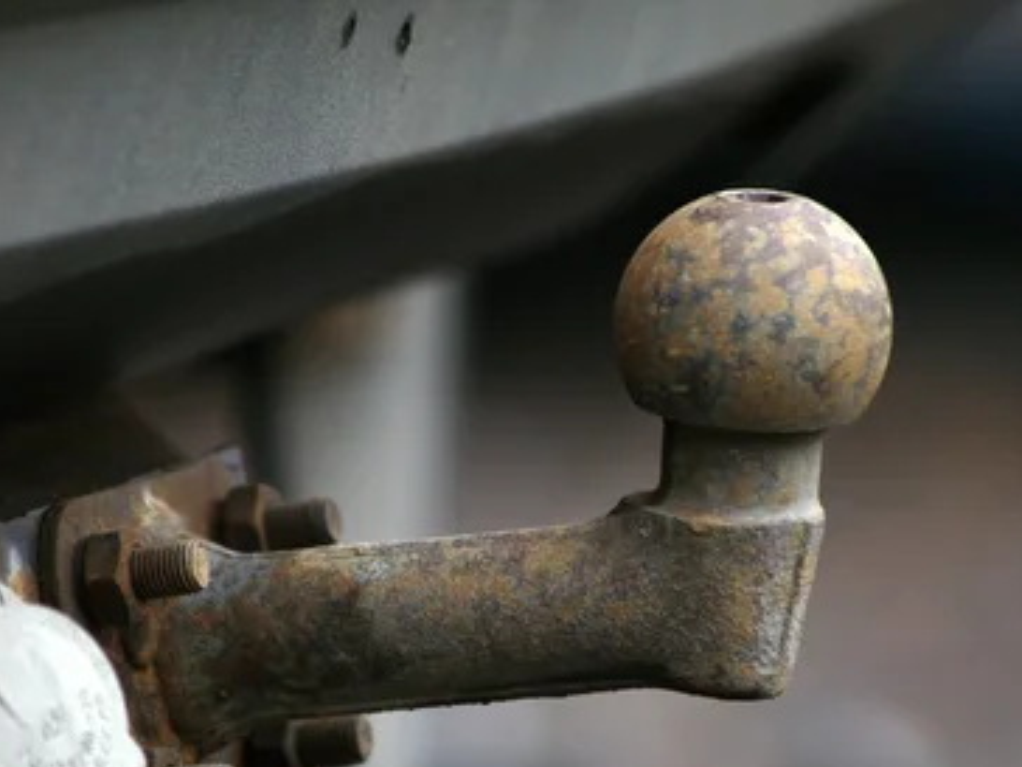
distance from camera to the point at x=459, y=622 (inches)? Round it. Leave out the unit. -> 32
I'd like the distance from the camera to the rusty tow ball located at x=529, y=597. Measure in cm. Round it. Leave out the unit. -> 81
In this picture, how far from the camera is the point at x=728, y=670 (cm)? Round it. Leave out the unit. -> 81
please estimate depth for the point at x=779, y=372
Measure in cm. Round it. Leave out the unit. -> 79
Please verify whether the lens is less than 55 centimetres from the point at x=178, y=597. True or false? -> false
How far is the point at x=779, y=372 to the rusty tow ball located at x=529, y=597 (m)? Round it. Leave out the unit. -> 0.07
